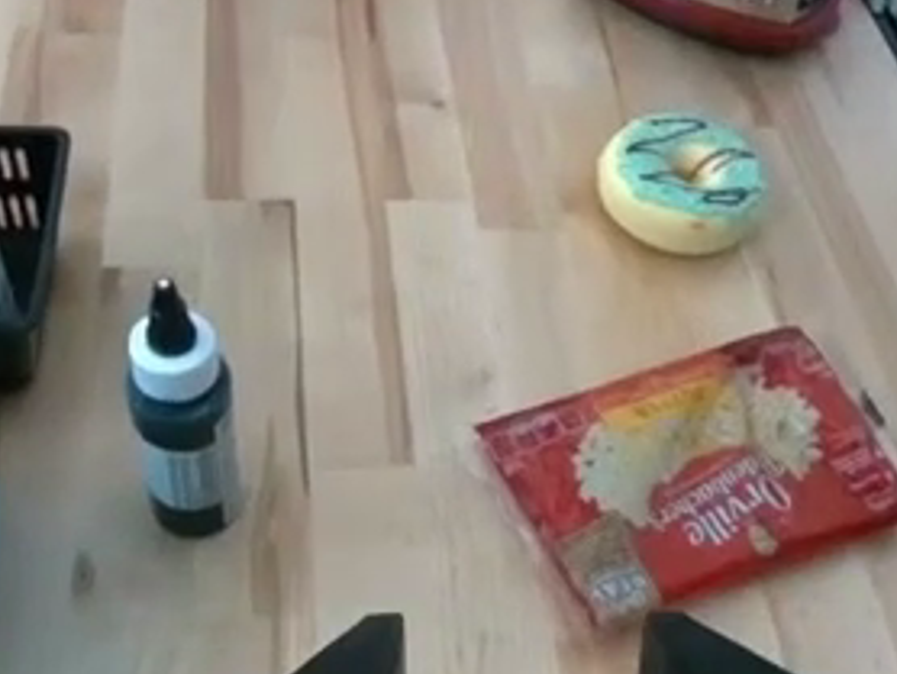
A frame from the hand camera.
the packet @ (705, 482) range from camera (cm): 42
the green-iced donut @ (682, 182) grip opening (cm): 8
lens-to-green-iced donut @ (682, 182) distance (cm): 50
